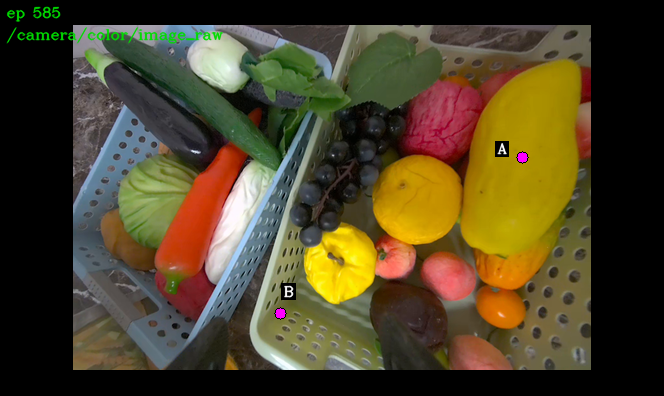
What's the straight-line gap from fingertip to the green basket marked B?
It's 12.7cm.

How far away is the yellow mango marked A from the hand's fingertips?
16.3cm from the fingertips.

